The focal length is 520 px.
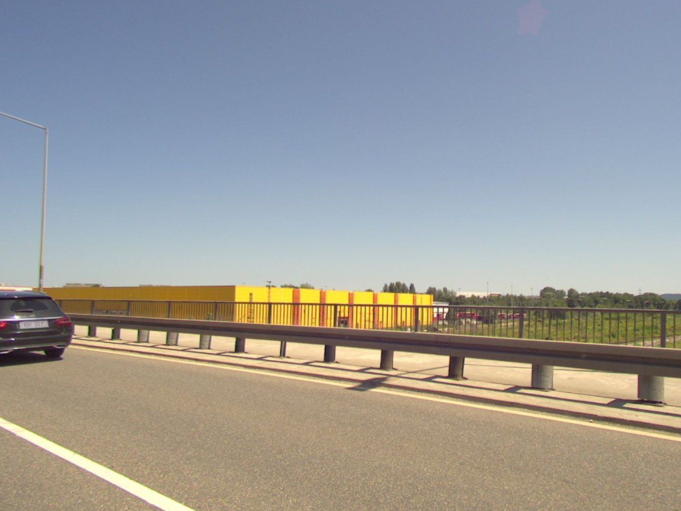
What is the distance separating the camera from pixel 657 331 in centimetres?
798

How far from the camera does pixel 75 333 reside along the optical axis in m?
10.8

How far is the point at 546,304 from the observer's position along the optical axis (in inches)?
371

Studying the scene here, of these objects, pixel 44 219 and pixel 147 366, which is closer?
pixel 147 366

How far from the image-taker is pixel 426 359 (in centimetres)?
940

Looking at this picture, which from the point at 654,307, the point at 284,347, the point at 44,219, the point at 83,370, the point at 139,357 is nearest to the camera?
the point at 654,307

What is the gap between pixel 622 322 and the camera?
8354 millimetres

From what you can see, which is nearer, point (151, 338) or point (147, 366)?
point (147, 366)

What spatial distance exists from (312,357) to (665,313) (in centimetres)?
622

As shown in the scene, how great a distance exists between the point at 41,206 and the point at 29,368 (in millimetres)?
16763

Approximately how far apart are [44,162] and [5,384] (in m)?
19.1

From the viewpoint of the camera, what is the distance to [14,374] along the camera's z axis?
930 cm

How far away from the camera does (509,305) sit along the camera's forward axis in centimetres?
980

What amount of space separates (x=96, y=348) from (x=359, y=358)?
23.7 feet

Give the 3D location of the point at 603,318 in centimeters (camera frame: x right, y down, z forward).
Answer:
(449, 104, 847)

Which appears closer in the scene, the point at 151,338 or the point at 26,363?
the point at 26,363

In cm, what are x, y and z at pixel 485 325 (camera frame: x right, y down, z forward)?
(292, 136, 1022)

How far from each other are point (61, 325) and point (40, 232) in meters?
16.2

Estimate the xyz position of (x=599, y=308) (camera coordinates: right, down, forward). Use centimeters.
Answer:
(448, 88, 859)

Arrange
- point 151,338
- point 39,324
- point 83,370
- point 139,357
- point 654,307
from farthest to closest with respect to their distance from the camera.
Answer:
point 151,338, point 139,357, point 39,324, point 83,370, point 654,307

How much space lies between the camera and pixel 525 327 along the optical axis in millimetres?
9625

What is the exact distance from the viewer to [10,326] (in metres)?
9.91

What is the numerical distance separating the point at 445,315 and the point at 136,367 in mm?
6134
